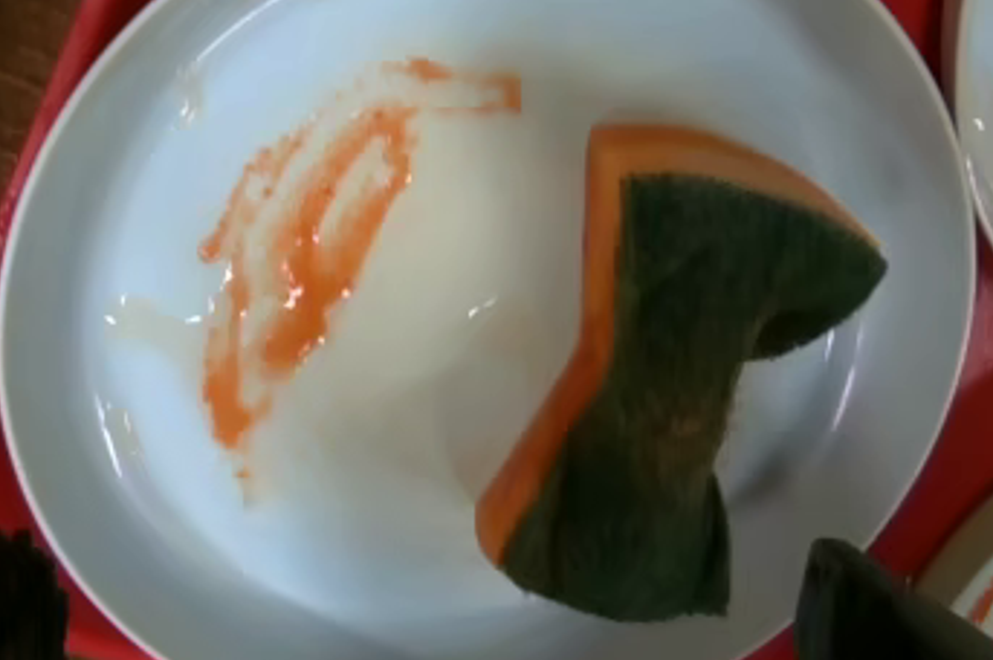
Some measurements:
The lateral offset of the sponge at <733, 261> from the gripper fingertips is 5 centimeters to the right.
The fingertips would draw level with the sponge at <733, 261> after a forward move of 7 centimeters.
